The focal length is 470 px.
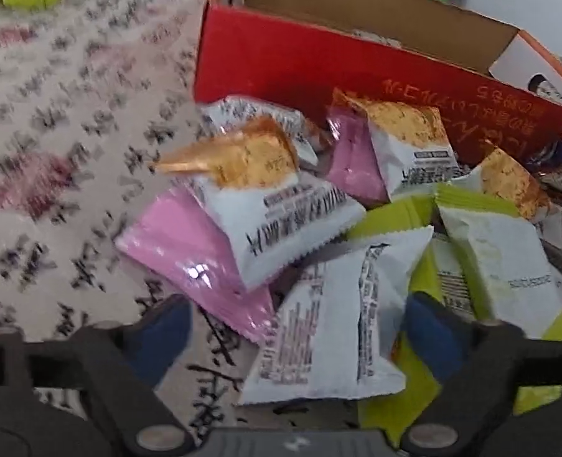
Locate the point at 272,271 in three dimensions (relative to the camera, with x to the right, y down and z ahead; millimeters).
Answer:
(-3, 16, 173)

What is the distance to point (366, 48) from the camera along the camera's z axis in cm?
26.3

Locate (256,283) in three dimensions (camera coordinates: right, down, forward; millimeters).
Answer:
(-9, 20, 168)

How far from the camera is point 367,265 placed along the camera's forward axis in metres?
0.16

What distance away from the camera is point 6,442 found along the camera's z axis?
0.05 metres

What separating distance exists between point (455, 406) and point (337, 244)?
0.410 feet

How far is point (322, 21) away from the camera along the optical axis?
46.6 cm

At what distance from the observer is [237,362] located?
17.2 centimetres

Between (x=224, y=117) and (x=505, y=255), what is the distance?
0.511 ft

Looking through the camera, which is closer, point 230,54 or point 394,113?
point 394,113

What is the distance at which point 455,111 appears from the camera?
29.1 centimetres

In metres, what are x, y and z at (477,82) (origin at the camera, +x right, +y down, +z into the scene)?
(0.128, -0.093, 0.273)

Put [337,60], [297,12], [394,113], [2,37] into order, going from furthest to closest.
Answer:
[297,12] → [2,37] → [337,60] → [394,113]

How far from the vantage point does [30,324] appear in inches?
6.27

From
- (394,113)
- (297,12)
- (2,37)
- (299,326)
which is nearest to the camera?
(299,326)

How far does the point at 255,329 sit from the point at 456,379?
0.352 ft

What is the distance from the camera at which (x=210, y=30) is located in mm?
259

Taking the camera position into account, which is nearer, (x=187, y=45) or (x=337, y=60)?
(x=337, y=60)

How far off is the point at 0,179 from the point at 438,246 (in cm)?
21.7

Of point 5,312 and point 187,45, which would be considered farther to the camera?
point 187,45

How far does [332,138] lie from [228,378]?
0.17 meters

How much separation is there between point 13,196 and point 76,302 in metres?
0.07

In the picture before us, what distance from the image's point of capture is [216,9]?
0.25 metres
